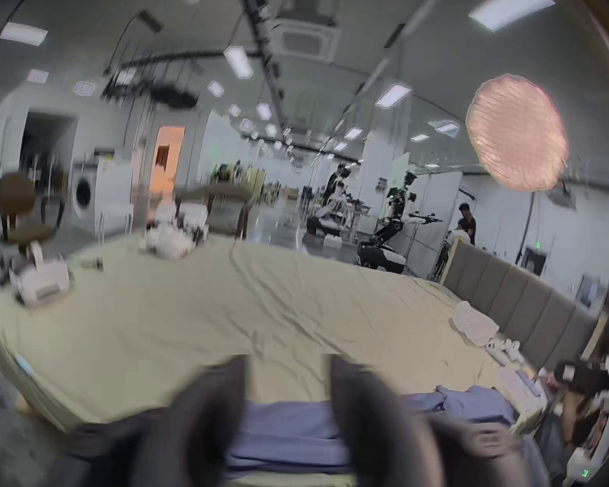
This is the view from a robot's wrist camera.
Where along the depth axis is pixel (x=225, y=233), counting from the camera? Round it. 150 centimeters.
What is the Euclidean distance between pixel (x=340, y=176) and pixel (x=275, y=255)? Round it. 369 centimeters.
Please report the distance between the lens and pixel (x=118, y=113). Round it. 455 centimeters.
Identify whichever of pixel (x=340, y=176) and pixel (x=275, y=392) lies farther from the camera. Pixel (x=340, y=176).
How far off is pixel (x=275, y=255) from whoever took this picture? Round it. 110 centimeters.
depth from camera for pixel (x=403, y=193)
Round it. 280 centimeters.
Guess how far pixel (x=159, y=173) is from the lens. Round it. 622 centimeters.
